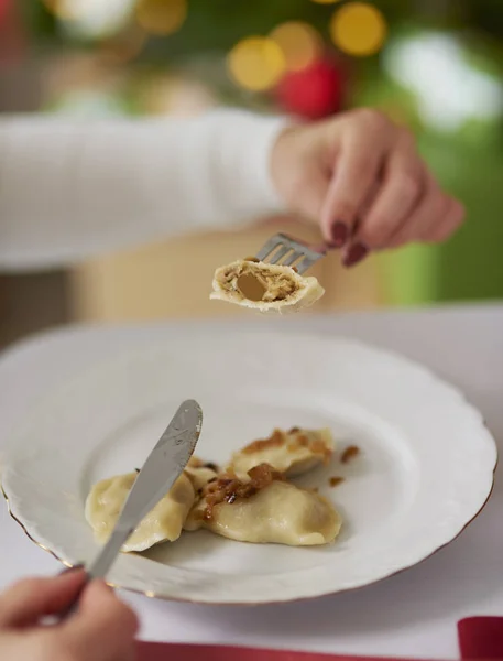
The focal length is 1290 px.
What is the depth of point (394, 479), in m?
0.69
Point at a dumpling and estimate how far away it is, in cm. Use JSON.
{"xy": [265, 511], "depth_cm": 65.6}
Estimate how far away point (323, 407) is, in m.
0.78
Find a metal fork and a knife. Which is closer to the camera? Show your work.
Metal fork: at (291, 252), depth ≈ 69.9 cm
Knife: at (150, 486), depth ≈ 61.1 cm
Compare the depths: 61.1 < 69.9
Answer: knife
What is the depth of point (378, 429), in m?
0.75
